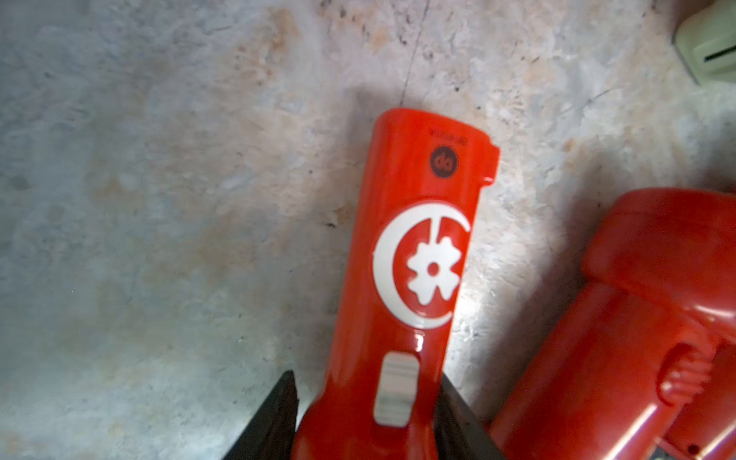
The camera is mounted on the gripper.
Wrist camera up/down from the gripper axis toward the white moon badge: up
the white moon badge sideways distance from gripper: 0.6in right
